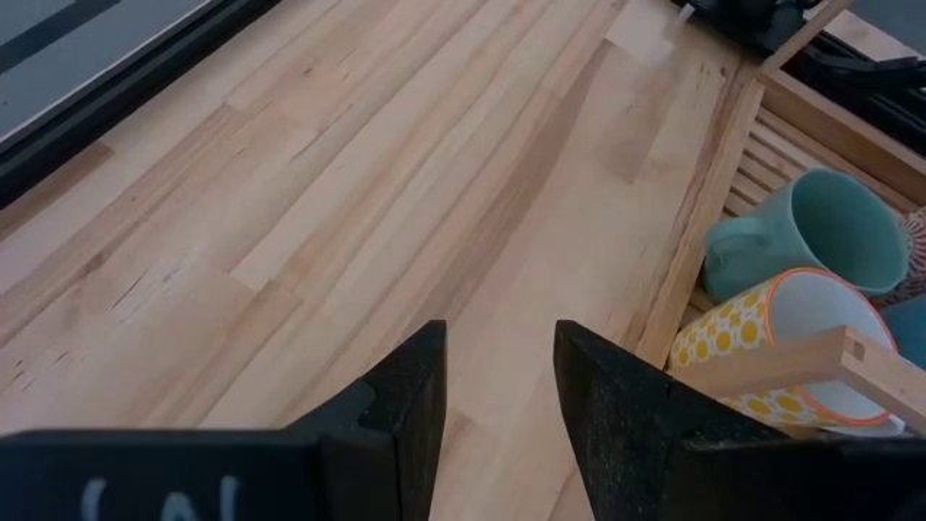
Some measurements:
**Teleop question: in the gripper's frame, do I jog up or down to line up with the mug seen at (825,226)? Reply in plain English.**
In the gripper's frame, the vertical direction toward the mug seen at (825,226) is down.

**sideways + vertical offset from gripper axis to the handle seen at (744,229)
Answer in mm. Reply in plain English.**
Aligning the claw with the handle seen at (744,229) in the gripper's frame takes 171 millimetres right and 27 millimetres down.

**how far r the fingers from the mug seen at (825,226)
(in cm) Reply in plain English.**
Measured from the fingertips, the mug seen at (825,226) is 34.8 centimetres away.

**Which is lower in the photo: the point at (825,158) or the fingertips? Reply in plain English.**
In the photo, the fingertips appear lower than the point at (825,158).

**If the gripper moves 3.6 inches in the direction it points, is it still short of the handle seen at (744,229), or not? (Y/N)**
Y

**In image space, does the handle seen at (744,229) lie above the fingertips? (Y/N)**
Y.

